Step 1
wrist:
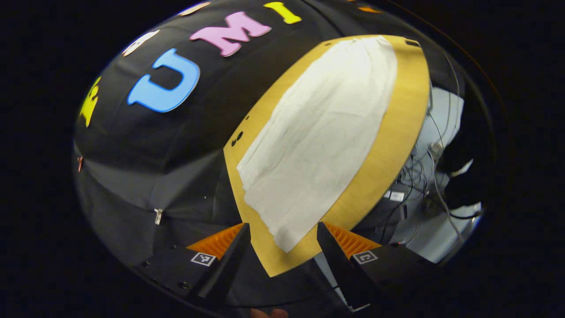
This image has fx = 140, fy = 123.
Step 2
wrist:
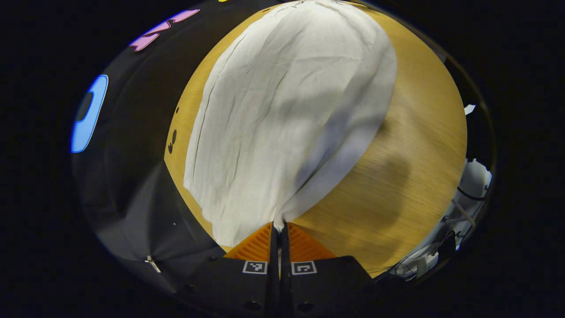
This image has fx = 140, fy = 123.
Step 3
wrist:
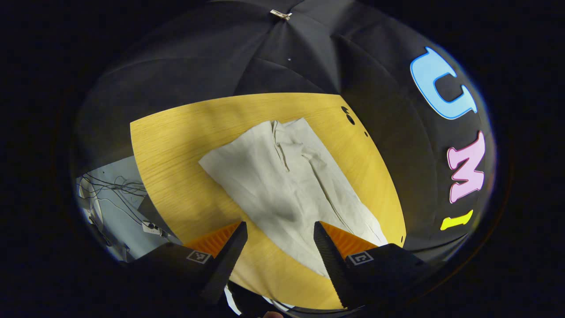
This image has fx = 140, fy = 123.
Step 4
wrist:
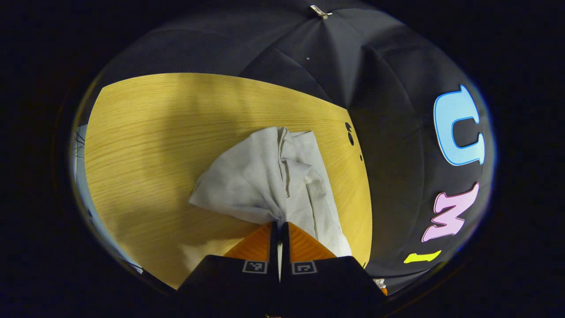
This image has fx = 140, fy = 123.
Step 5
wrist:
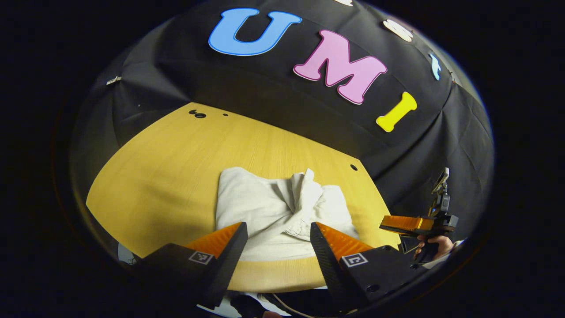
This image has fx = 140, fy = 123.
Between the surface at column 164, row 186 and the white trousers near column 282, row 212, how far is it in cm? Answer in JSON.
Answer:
{"value_cm": 28.7}
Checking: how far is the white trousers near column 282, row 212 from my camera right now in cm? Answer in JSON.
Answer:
{"value_cm": 29.1}
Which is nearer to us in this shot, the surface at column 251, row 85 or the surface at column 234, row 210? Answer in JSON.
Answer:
{"value": "surface at column 234, row 210"}
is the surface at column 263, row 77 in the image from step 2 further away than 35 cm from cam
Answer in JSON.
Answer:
{"value": false}
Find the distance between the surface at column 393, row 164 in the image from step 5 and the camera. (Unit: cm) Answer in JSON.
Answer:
{"value_cm": 80.5}
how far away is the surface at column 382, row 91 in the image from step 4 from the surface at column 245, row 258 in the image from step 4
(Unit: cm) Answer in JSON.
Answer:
{"value_cm": 64.0}
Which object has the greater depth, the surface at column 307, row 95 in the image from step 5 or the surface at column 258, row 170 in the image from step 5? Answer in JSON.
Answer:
{"value": "surface at column 307, row 95 in the image from step 5"}
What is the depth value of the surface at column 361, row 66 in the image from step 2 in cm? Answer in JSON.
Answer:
{"value_cm": 9.6}
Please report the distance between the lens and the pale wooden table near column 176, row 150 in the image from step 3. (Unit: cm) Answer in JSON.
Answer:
{"value_cm": 13.5}
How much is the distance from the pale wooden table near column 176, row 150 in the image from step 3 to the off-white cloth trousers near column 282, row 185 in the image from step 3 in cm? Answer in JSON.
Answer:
{"value_cm": 14.9}
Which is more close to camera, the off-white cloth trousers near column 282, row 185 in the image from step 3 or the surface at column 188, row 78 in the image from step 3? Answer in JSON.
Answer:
{"value": "off-white cloth trousers near column 282, row 185 in the image from step 3"}
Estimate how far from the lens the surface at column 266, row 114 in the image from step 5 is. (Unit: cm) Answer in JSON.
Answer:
{"value_cm": 63.2}
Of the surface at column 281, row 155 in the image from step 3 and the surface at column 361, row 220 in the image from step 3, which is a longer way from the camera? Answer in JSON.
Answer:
{"value": "surface at column 361, row 220 in the image from step 3"}
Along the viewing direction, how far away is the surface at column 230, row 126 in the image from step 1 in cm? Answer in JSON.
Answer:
{"value_cm": 72.3}
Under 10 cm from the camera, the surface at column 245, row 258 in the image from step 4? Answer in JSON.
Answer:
{"value": true}
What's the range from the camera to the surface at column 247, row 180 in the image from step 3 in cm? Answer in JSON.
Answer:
{"value_cm": 17.0}
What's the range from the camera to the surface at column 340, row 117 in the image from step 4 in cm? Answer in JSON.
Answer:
{"value_cm": 46.6}
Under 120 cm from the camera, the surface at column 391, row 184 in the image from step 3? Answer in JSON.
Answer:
{"value": true}
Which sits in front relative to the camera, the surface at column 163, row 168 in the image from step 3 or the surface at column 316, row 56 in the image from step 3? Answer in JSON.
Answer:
{"value": "surface at column 163, row 168 in the image from step 3"}
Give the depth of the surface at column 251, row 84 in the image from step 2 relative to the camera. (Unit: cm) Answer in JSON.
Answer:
{"value_cm": 17.8}
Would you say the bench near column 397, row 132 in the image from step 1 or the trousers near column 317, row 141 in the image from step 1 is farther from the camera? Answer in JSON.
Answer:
{"value": "trousers"}
